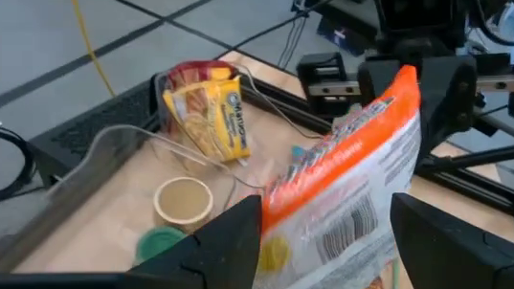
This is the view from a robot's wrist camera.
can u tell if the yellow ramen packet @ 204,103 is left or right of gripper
left
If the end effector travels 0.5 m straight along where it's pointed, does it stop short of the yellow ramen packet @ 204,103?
no
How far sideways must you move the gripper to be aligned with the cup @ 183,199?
left 0.127 m
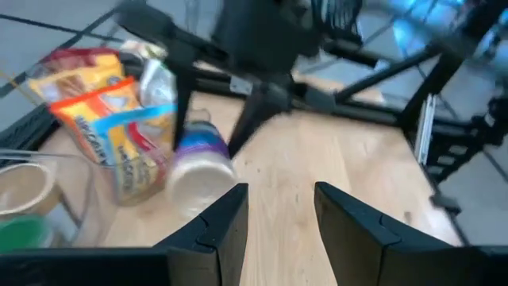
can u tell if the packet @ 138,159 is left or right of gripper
left
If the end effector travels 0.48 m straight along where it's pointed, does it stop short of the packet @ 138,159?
no
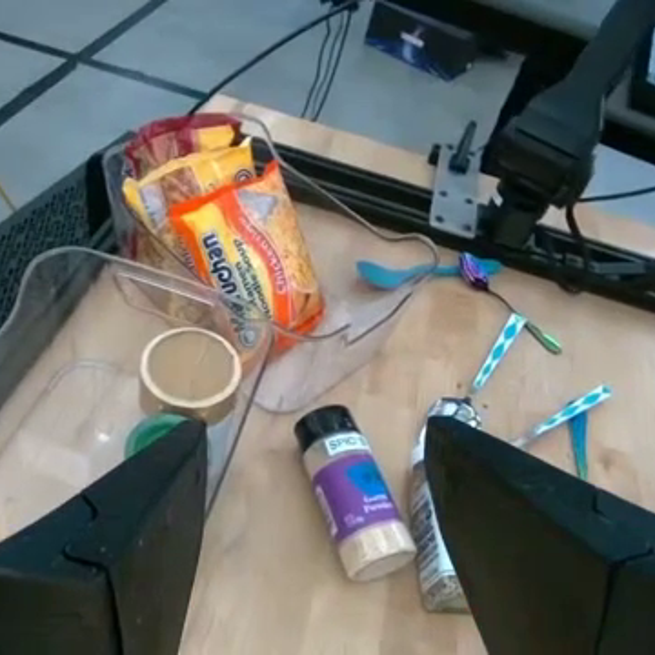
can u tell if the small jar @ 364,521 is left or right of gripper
right
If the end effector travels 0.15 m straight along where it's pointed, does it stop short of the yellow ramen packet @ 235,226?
yes
